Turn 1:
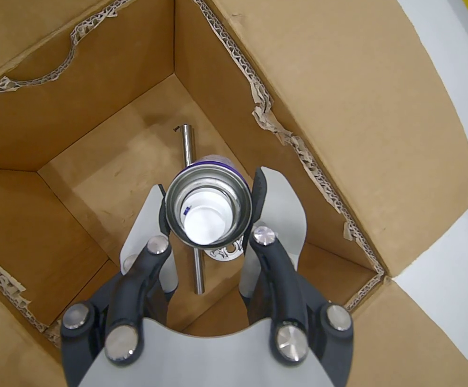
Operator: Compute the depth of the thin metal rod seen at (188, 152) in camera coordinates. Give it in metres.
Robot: about 0.287 m
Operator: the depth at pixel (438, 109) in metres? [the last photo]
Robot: about 0.183 m
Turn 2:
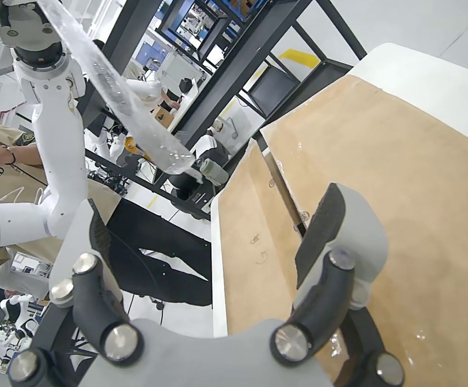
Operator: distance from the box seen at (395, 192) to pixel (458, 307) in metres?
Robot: about 0.070 m
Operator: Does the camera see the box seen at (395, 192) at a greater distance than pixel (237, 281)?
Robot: no
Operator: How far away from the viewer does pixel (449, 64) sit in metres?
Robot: about 0.332 m
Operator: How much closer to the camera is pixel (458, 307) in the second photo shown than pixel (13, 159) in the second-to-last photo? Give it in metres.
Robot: 0.090 m
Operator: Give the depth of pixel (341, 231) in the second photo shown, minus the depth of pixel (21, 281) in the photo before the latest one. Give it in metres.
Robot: -0.068 m
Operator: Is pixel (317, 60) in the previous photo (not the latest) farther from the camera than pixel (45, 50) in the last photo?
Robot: no
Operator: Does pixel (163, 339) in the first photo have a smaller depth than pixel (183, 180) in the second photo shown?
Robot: yes
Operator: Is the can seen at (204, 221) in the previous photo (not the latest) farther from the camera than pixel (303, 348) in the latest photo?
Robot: yes
